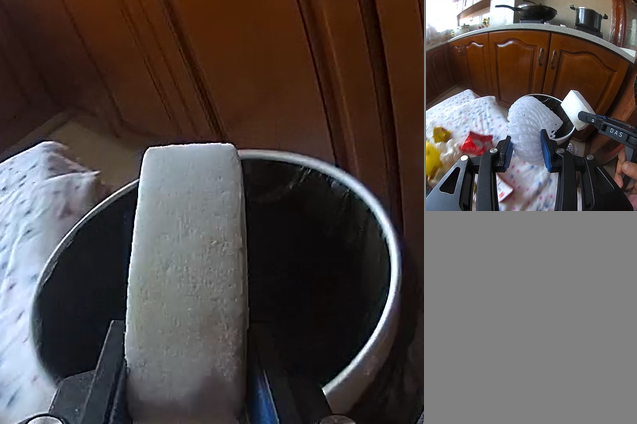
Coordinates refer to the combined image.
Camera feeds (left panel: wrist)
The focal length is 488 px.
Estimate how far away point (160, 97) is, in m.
0.973
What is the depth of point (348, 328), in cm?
28.6
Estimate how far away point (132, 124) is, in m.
1.222
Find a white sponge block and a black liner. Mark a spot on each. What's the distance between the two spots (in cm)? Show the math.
White sponge block: pixel (186, 284), depth ~ 11.2 cm
Black liner: pixel (364, 237), depth ~ 25.9 cm
Offset across the image ~ 10.0 cm
Depth offset = 25.9 - 11.2 = 14.7 cm
Straight-line distance = sqrt(offset across the image**2 + depth offset**2) = sqrt(10.0**2 + 14.7**2) = 17.8 cm
